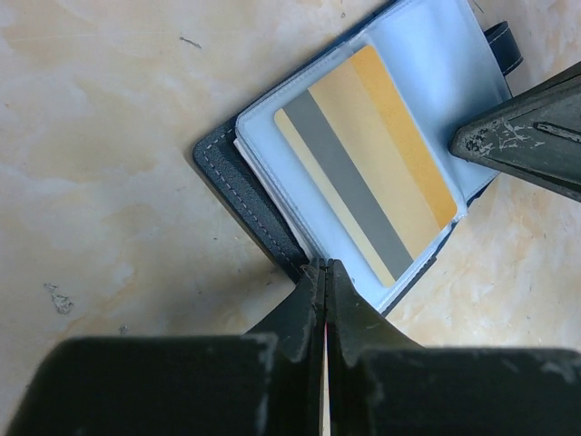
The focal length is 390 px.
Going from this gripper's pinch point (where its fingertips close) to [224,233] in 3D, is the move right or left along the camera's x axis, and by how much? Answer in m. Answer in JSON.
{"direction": "left", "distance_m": 0.037}

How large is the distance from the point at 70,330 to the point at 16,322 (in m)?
0.013

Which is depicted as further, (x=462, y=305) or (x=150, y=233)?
(x=462, y=305)

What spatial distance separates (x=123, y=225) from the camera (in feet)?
0.418

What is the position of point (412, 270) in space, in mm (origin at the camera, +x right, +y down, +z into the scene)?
(54, 23, 168)

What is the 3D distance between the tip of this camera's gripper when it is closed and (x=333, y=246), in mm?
9

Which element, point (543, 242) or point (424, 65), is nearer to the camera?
point (424, 65)

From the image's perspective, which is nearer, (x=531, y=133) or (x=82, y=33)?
(x=82, y=33)

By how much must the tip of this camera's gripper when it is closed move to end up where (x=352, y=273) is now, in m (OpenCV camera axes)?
(0.011, 0.003, 0.005)

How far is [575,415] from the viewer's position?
2.8 centimetres

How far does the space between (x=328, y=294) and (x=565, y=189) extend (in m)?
0.121

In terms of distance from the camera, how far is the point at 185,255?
0.444ft

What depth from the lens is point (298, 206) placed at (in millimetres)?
143

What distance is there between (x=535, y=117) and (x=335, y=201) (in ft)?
0.300

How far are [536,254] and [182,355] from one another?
9.63 inches

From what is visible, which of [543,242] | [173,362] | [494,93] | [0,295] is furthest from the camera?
[543,242]

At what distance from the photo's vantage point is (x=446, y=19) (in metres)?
0.172

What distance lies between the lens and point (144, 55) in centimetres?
13.0

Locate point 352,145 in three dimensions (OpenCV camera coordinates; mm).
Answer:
(24, -28, 151)

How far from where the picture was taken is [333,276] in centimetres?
12.2

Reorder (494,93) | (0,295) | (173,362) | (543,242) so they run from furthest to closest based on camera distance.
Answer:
(543,242)
(494,93)
(0,295)
(173,362)

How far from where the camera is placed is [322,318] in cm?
9.7

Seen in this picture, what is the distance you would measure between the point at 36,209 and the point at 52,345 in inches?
1.56

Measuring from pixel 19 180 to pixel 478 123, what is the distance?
0.166m

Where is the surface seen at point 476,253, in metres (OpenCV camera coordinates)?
(0.098, 0.019, 0.198)

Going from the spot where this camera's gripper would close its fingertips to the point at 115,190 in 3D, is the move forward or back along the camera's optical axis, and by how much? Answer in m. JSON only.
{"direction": "back", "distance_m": 0.022}

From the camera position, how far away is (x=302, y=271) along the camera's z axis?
0.150 meters
